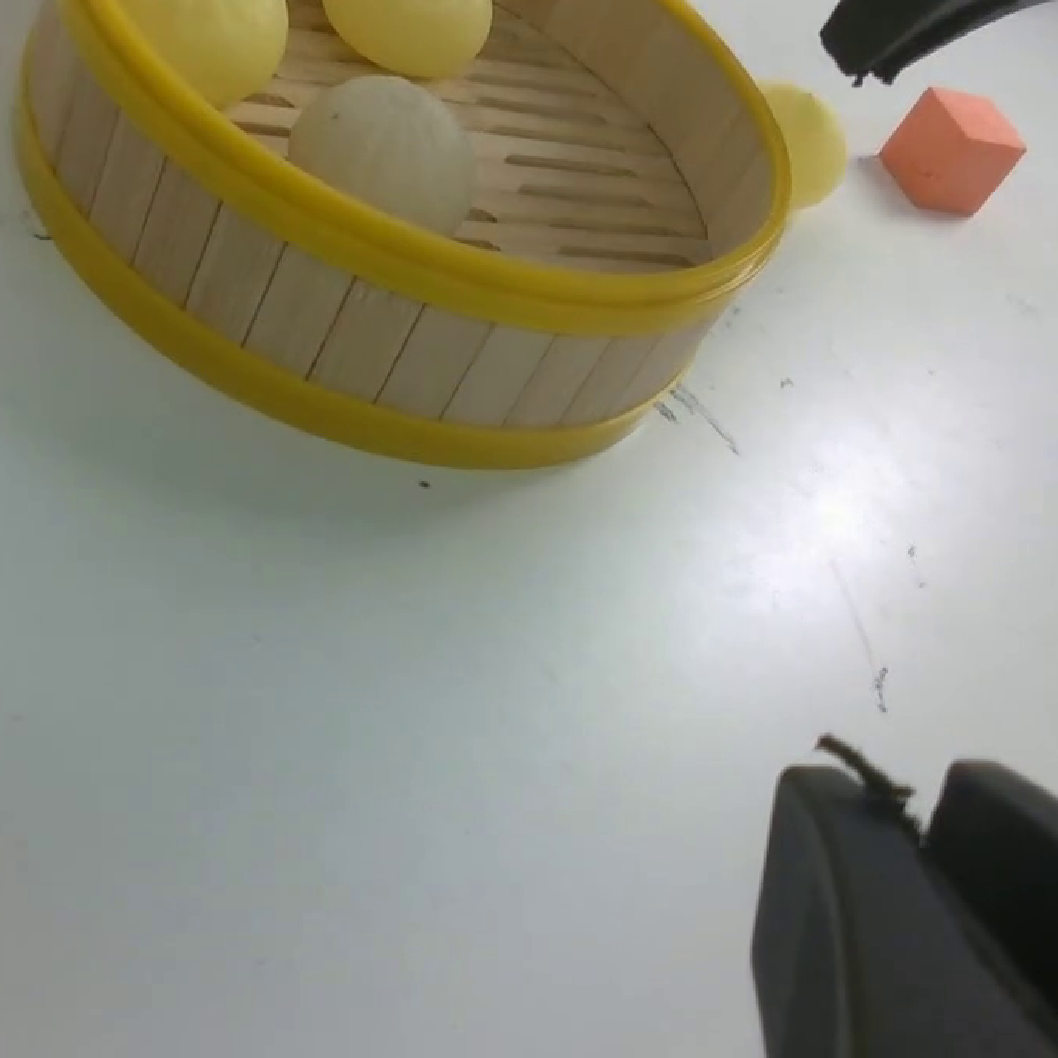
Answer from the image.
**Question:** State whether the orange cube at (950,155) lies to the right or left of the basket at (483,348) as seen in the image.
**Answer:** right

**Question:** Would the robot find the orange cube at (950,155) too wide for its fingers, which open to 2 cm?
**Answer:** yes

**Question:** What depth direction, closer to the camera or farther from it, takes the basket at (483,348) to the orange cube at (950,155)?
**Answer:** farther

